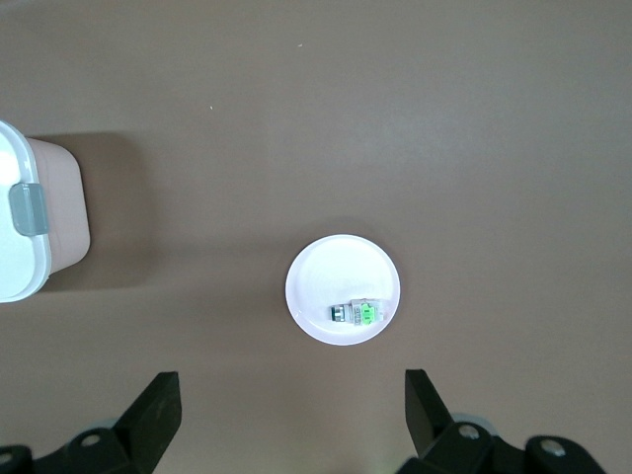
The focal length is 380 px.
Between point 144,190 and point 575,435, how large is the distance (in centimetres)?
84.5

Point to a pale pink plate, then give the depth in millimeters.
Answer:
(337, 271), 624 millimeters

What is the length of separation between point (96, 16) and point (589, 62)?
75.5 centimetres

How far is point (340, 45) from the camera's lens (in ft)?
1.90

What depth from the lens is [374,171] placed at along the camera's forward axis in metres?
0.60

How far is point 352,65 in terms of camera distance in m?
0.58

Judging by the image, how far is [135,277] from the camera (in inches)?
25.42

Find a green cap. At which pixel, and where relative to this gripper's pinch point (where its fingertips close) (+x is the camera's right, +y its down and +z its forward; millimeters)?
(355, 315), offset (71, 63, 448)

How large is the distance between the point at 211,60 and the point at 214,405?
0.58 metres

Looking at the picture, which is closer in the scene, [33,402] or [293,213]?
[293,213]

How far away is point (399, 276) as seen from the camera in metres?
0.63

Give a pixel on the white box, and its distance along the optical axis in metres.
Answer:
(14, 267), 0.485 metres

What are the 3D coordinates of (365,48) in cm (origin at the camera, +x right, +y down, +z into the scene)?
(7.3, -28.9, 57.8)

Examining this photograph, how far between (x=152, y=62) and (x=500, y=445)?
0.67 m

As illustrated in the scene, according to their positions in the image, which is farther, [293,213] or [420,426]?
[293,213]

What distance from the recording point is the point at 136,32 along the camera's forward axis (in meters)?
0.59

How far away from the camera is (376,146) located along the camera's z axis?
1.965ft

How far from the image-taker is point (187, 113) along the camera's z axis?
23.71 inches

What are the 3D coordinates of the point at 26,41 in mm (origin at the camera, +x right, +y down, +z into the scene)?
(-458, -308, 595)
